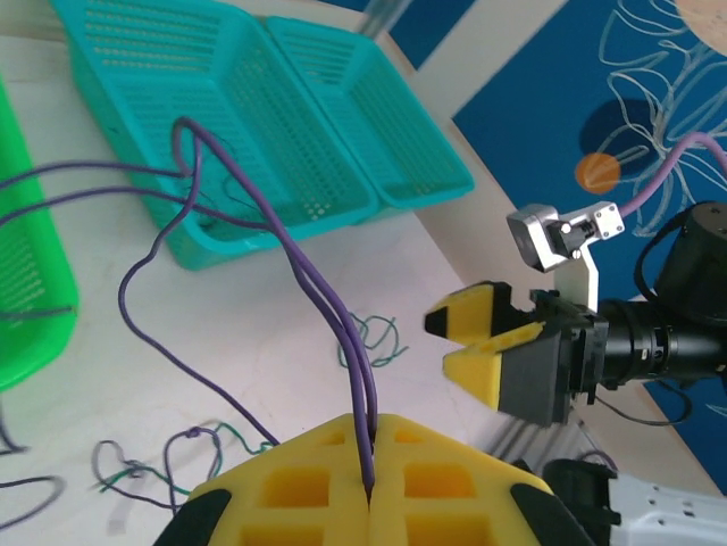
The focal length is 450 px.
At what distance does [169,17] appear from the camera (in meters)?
0.547

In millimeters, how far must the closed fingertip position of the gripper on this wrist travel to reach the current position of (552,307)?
241

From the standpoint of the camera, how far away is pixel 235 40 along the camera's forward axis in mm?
615

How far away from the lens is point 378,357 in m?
0.574

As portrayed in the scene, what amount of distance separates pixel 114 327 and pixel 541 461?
0.600m

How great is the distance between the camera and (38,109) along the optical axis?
466 mm

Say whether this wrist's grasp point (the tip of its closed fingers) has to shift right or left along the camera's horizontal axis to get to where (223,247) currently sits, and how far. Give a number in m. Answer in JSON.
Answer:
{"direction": "left", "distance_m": 0.125}

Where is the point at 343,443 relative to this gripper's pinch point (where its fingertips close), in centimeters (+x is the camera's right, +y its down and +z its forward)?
(-0.5, -0.4, -1.4)

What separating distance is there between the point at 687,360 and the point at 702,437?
0.506 meters

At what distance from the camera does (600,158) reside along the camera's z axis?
0.663 meters

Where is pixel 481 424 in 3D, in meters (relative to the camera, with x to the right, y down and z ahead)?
(0.164, 0.213, 0.623)

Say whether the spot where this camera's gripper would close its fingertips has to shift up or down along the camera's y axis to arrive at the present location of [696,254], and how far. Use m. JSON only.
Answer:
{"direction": "up", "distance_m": 0.046}

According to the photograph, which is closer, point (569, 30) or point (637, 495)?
point (637, 495)

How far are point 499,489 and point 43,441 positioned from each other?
0.387 metres

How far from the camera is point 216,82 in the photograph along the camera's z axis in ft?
2.113

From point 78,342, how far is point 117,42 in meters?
0.367

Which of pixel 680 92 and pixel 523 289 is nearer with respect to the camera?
pixel 680 92

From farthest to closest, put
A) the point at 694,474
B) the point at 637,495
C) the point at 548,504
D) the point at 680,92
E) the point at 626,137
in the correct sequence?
the point at 694,474, the point at 626,137, the point at 680,92, the point at 637,495, the point at 548,504

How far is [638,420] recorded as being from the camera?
71.8 cm

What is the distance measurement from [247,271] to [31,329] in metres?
0.240

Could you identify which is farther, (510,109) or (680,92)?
(510,109)

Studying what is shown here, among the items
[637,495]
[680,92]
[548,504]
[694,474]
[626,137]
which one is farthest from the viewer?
[694,474]

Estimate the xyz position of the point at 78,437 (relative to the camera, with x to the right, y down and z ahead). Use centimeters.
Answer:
(-22.3, 12.9, 34.6)

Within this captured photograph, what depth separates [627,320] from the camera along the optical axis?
30.1 cm

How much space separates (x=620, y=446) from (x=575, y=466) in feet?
1.143

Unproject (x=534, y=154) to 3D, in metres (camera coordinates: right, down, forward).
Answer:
(0.276, -0.191, 0.720)

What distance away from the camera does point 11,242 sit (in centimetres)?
33.0
